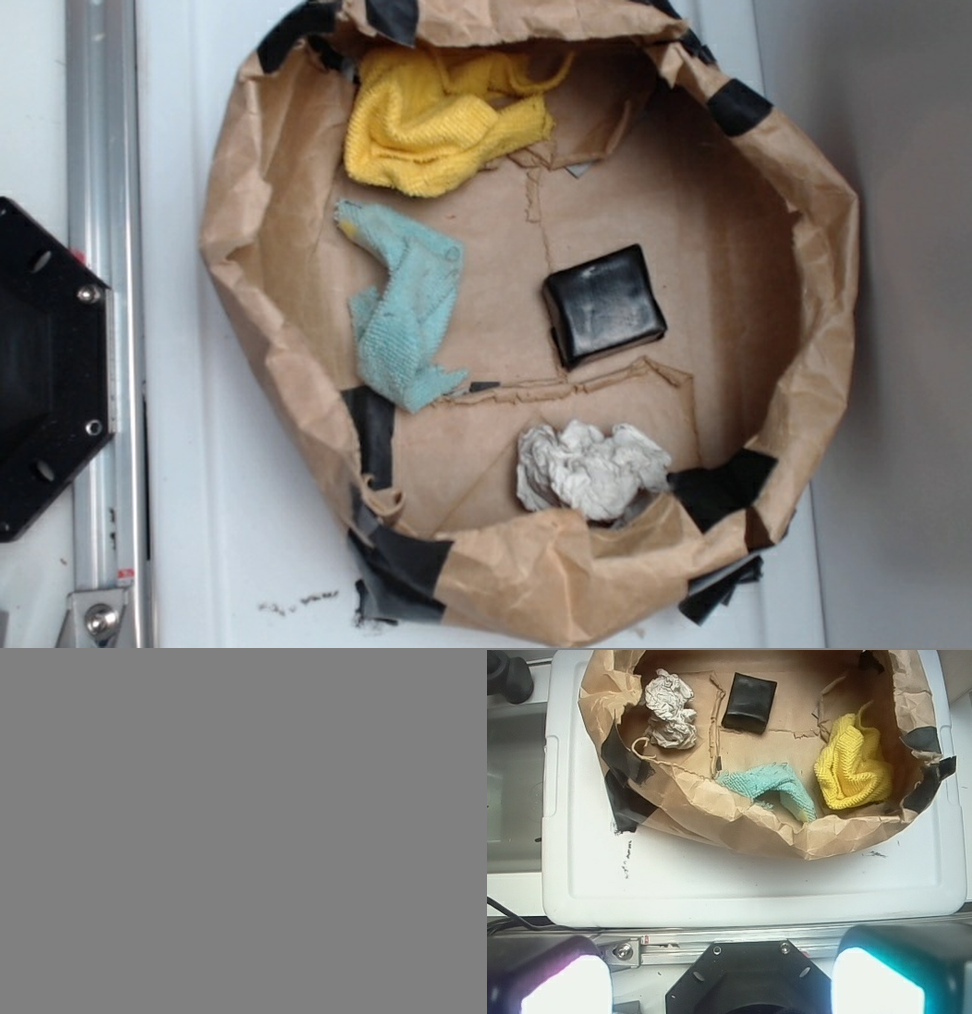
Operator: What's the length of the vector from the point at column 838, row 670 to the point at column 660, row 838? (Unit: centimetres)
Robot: 22.9 centimetres
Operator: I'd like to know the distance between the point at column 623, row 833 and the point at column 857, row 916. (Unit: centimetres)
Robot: 22.5 centimetres
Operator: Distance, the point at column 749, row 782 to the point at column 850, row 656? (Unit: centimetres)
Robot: 16.0 centimetres
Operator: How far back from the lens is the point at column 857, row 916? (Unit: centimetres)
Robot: 27.4 centimetres
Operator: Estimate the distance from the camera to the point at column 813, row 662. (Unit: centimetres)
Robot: 28.7 centimetres
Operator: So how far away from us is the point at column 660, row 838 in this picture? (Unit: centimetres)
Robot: 27.3 centimetres
